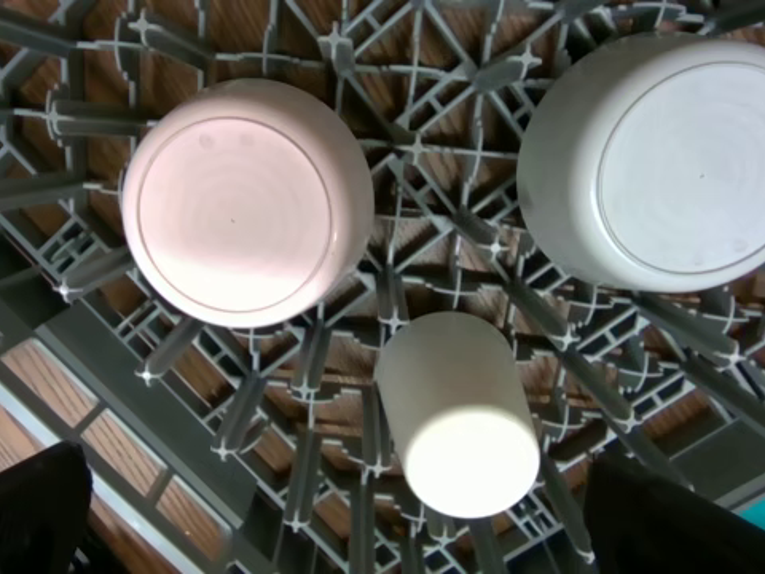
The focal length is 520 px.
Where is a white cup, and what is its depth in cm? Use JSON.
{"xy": [456, 407], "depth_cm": 21.1}
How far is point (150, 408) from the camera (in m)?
0.301
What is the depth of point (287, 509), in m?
0.268
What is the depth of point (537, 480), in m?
0.320
